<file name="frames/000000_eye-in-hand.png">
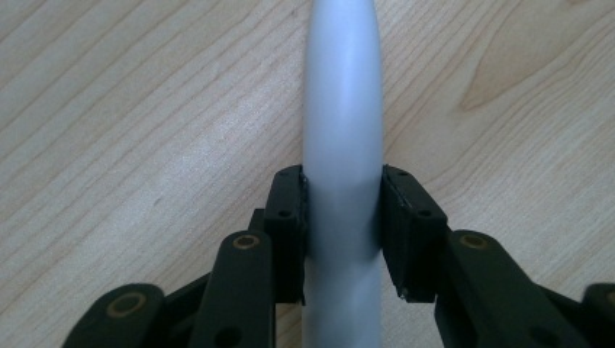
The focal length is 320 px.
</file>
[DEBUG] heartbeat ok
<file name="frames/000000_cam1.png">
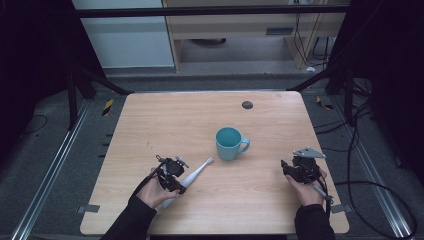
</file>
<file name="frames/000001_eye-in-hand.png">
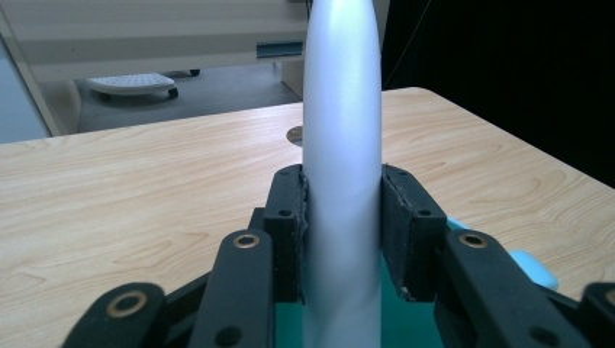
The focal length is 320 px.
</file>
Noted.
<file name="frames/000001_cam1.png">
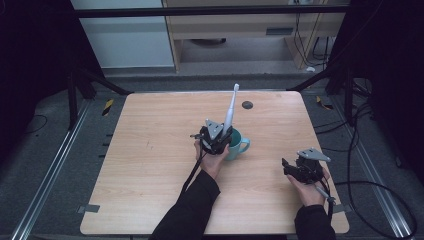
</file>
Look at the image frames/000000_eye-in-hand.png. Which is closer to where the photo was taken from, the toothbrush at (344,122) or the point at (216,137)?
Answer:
the toothbrush at (344,122)
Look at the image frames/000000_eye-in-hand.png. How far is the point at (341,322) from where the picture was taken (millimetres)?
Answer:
91 mm
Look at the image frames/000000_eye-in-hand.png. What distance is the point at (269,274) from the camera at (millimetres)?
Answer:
61 mm
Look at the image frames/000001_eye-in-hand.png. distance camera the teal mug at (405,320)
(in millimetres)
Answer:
131 mm
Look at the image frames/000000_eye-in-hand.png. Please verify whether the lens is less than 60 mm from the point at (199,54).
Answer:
nope
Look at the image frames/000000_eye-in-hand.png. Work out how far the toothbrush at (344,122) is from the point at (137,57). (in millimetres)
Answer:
75 mm
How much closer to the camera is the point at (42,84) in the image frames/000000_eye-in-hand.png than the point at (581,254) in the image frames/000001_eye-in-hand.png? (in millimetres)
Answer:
139 mm
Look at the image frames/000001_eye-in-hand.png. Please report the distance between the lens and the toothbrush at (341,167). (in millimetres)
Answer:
89 mm
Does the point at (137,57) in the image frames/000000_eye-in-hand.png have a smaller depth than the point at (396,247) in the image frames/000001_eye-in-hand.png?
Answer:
nope
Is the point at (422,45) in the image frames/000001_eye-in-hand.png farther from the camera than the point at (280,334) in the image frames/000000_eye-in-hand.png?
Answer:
yep
